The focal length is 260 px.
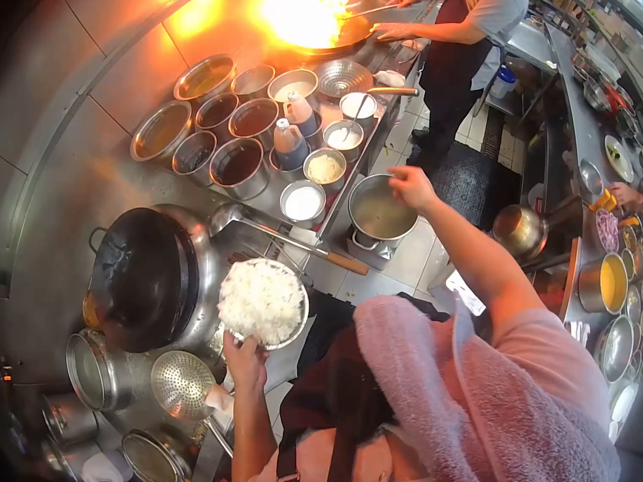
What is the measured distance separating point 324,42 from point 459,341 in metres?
1.207

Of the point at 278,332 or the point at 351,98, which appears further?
the point at 351,98

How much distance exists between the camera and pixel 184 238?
0.732 meters

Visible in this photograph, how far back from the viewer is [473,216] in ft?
4.838

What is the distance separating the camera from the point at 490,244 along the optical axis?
36.2cm

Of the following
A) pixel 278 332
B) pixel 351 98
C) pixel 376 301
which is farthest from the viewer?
pixel 351 98

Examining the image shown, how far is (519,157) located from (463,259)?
1796 mm

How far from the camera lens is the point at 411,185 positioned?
488 millimetres

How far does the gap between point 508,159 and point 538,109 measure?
0.578 m

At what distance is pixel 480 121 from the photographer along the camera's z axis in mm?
1705

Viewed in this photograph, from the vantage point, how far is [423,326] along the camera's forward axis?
28.5 centimetres

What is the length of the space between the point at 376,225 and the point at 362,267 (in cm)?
37.1

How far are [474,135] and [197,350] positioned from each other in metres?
2.214

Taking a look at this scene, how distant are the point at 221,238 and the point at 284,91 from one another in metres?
0.565

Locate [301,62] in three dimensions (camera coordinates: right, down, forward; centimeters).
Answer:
(-10.6, -76.7, 92.4)

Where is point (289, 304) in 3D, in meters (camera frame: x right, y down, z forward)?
(-0.056, 0.110, 0.438)

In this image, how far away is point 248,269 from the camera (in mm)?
457

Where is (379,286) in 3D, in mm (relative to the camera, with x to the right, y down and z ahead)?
(327, 262, 1439)

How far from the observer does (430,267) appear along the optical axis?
142.9 centimetres

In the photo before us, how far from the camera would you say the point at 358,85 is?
0.922 m

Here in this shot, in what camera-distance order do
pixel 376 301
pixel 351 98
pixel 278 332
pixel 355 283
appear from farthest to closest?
pixel 355 283, pixel 351 98, pixel 278 332, pixel 376 301

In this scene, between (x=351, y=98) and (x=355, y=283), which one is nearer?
(x=351, y=98)
